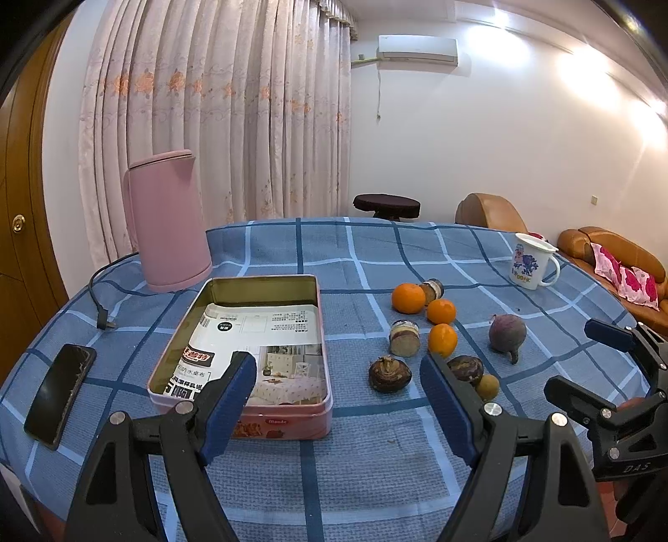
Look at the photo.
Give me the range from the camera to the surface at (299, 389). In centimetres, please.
The depth is 22.5 centimetres.
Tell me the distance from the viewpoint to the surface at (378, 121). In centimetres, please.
The depth is 227.9 centimetres.
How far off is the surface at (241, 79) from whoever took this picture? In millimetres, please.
I'd estimate 984 millimetres.
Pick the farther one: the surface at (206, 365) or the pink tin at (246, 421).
It's the surface at (206, 365).
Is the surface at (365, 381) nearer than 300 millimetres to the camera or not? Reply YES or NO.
YES
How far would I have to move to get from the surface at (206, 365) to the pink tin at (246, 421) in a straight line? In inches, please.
Somewhere around 4.1 inches.
